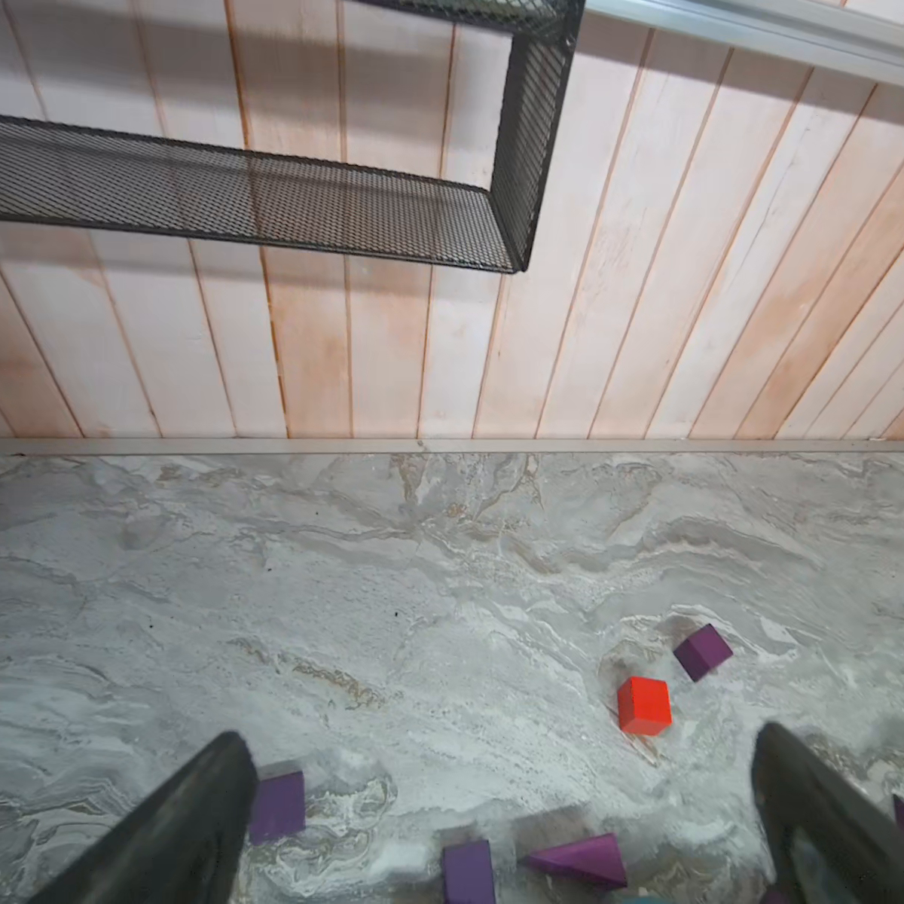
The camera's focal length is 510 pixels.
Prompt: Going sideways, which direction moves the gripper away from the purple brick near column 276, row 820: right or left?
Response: right

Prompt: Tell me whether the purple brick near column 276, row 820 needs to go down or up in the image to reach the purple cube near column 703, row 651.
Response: up

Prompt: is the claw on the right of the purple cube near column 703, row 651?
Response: No.

